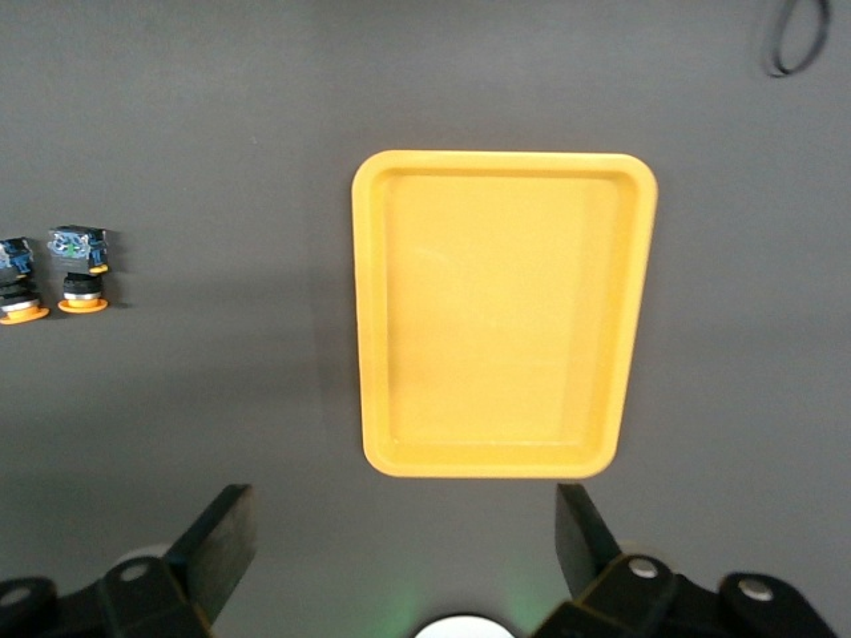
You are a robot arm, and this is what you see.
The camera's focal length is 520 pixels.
> narrower than 10 cm, the yellow tray seen at (504, 314)? True or false?
false
